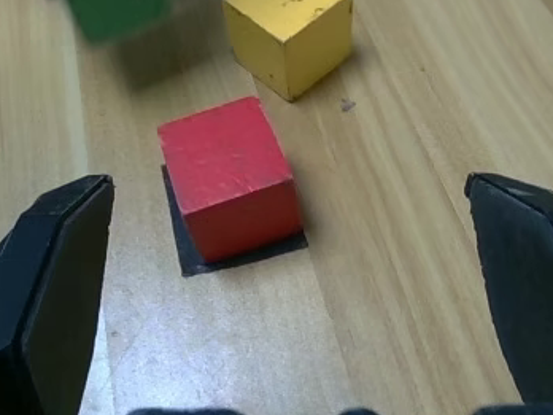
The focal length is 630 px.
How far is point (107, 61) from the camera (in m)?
0.303
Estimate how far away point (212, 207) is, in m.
0.211
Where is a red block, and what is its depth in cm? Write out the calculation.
Pixel: (226, 177)
Endpoints: (208, 109), (254, 249)
Apparent size = √((254 − 208)² + (249 − 109)²) = 147 px
Physical size ≈ 5.5 cm
Distance = focal length × physical size / apparent size = 630 × 5.5 / 147 = 23.6 cm
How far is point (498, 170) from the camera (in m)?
0.241
